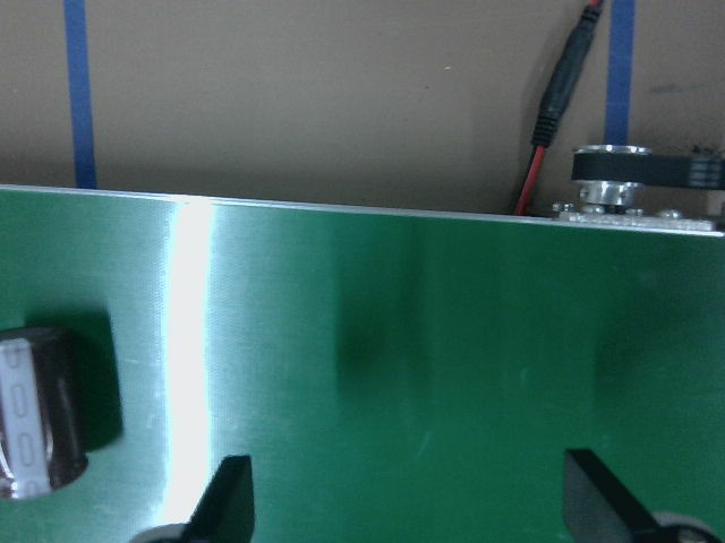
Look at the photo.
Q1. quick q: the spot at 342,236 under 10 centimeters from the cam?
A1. No

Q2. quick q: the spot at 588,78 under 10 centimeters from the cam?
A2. No

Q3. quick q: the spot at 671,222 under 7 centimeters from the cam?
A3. No

